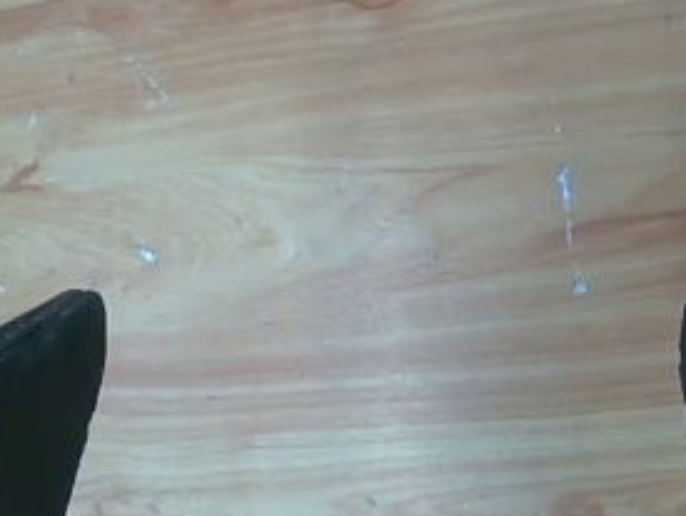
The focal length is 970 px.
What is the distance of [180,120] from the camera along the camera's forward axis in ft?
1.192

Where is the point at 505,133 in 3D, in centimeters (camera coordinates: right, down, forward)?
(5.4, -4.1, 31.7)

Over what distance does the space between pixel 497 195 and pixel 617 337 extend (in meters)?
0.060

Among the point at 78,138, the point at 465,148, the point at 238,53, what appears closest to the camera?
the point at 465,148

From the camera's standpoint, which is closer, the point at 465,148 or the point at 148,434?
the point at 465,148

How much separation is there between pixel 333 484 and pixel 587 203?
0.132 meters

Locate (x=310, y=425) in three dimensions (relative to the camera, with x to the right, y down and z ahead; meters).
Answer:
(-0.011, 0.058, 0.347)

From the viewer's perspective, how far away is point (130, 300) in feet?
1.227

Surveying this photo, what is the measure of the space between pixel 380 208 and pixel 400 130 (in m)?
0.027

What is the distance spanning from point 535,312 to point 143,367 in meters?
0.150

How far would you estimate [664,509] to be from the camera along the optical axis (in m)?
0.302

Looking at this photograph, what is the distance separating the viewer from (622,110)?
0.302 metres

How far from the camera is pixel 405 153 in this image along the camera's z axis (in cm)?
33.0

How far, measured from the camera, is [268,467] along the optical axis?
13.95 inches

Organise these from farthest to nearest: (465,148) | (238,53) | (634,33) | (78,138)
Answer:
(78,138), (238,53), (465,148), (634,33)

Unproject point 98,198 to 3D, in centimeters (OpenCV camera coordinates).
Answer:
(-9.3, -2.4, 37.8)

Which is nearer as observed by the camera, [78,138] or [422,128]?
[422,128]

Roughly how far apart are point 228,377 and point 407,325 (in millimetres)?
72

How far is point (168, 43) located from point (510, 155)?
0.453 feet

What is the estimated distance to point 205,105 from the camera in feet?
1.178

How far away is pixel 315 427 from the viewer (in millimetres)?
347

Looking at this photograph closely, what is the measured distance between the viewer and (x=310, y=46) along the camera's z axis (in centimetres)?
34.2
